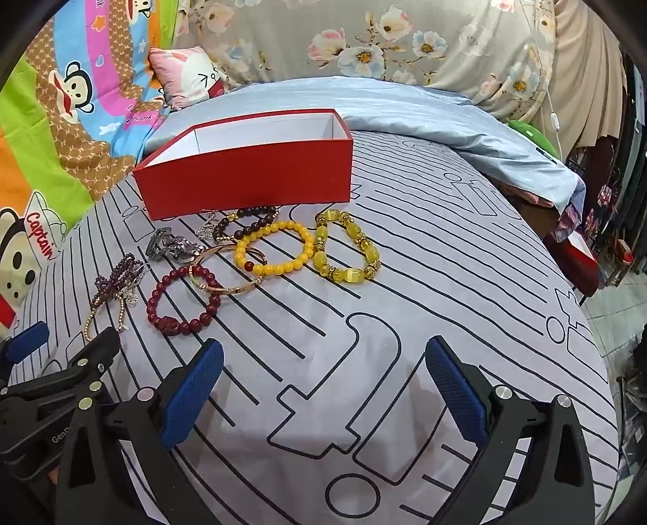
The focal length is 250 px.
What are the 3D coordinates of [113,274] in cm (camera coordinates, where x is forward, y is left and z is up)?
(16.4, 18.8, -0.3)

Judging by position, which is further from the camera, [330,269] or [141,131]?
[141,131]

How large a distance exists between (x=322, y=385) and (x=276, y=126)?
359mm

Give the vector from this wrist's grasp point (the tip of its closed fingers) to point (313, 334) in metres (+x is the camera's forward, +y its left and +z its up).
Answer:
(0.017, 0.008, -0.001)

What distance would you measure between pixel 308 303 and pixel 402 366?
7.1cm

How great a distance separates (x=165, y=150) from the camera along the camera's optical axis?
0.25m

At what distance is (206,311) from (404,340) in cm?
12.9

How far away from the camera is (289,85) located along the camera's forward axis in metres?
0.87

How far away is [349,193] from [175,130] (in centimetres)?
48.6

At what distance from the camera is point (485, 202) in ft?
0.83

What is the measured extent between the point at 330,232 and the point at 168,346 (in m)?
0.15

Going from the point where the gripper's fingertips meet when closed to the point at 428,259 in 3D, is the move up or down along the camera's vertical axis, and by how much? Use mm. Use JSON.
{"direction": "up", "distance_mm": 46}

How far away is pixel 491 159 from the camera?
41.8cm

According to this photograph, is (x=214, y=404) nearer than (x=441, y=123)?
Yes

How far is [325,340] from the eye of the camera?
14.4 cm

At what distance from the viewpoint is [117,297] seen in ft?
0.52

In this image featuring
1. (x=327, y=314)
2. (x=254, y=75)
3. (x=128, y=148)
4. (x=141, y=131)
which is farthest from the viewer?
(x=254, y=75)

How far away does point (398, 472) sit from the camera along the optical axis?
0.291ft

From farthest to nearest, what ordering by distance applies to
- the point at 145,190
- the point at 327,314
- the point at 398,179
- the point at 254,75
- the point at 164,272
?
the point at 254,75 → the point at 398,179 → the point at 145,190 → the point at 164,272 → the point at 327,314

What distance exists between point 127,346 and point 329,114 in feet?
1.24

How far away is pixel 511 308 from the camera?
15.1 centimetres

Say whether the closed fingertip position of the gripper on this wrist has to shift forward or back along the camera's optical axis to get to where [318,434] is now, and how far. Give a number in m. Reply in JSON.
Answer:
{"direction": "back", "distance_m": 0.024}

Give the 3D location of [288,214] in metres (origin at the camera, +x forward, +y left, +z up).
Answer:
(0.232, 0.035, 0.055)

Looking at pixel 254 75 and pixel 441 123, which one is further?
pixel 254 75

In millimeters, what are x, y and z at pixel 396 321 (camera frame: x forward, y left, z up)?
(151, -45, -31)

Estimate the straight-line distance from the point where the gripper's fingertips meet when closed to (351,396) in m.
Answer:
0.03

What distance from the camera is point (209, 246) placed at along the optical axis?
20.4 centimetres
